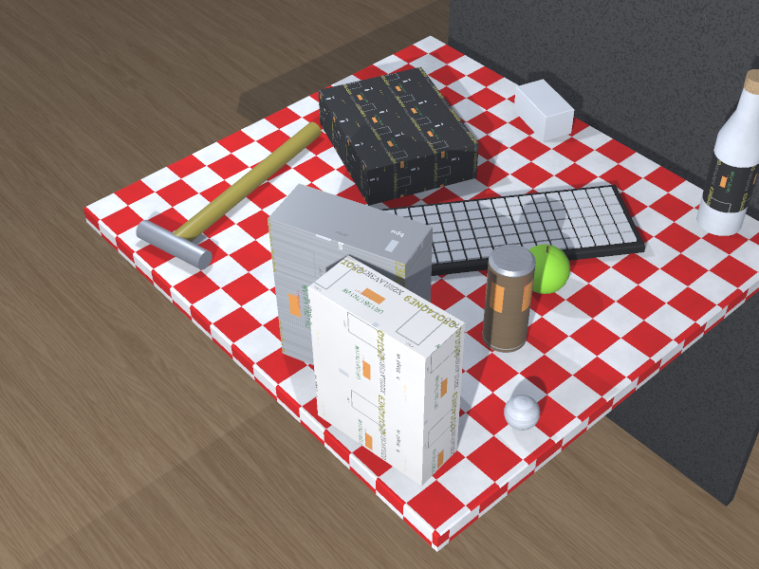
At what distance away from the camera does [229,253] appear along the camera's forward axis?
141.0cm

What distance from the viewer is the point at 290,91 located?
2820mm

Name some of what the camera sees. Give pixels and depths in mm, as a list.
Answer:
- can [508,298]: 1209 mm
- bottle [732,166]: 1346 mm

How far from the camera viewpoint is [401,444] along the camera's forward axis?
1120mm

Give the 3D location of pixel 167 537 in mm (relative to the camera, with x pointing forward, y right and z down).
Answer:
(1850, -368, 438)

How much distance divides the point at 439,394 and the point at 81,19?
2398mm

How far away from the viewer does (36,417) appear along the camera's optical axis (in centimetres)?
204.2

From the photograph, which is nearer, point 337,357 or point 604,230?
point 337,357

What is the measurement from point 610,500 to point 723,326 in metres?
0.408

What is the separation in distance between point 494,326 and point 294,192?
0.286 m

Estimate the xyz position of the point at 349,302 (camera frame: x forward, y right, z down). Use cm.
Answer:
(105.4, -3.0, 1.7)

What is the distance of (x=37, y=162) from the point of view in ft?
8.571

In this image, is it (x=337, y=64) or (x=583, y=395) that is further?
(x=337, y=64)

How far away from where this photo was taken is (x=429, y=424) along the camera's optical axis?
1.079 m

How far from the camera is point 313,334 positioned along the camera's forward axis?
1.116m

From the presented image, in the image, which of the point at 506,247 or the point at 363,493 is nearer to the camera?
the point at 506,247

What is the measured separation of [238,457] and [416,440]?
3.074ft

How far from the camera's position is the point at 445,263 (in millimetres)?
1372
